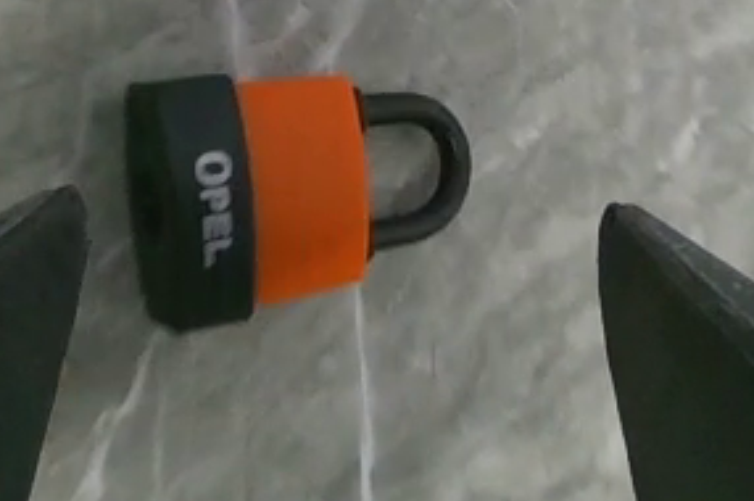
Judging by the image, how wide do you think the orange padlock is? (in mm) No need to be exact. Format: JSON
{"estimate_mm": 41}

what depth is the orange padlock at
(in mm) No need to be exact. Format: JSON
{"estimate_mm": 190}

